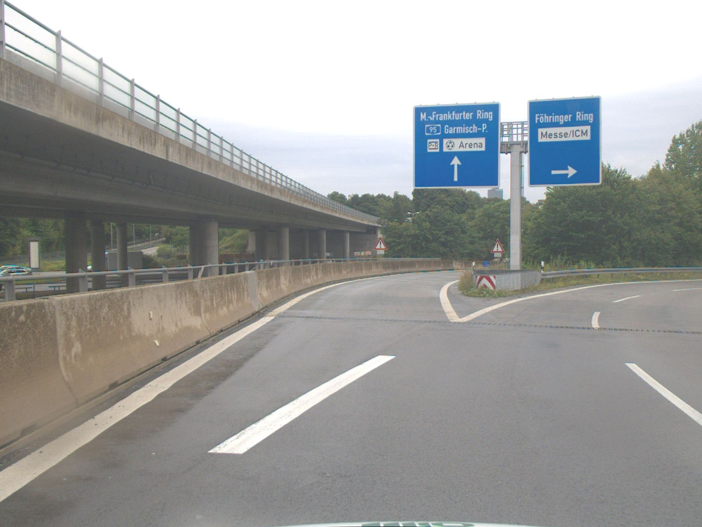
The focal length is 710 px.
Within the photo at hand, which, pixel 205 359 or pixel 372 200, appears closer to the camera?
pixel 205 359

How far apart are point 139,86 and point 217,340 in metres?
9.62

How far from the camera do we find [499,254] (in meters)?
56.2

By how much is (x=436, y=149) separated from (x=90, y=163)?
20361mm

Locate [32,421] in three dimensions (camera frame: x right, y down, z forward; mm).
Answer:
(-2614, 1240, 5947)

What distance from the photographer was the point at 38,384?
6337 mm

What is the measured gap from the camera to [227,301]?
1527 centimetres

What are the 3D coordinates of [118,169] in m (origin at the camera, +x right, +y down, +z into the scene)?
(-8.29, -3.18, 25.65)

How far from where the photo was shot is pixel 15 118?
47.7 ft

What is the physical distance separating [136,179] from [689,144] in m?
65.8

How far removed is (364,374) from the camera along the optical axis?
31.2 feet

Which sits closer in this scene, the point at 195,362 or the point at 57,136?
the point at 195,362

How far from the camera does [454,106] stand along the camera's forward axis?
38114mm

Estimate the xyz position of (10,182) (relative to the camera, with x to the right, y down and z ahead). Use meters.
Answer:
(-9.27, -2.11, 19.73)

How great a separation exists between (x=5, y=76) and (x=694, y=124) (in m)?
78.5

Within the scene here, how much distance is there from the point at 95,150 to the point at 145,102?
1.87 m

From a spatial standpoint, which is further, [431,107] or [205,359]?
[431,107]

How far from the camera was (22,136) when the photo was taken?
16830mm

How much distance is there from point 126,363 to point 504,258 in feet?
164

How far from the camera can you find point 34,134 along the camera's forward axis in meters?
16.8

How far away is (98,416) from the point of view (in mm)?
6999

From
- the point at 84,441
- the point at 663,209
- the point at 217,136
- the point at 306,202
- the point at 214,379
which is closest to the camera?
the point at 84,441

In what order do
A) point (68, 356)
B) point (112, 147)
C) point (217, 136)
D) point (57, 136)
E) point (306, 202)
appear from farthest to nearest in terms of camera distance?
1. point (306, 202)
2. point (217, 136)
3. point (112, 147)
4. point (57, 136)
5. point (68, 356)
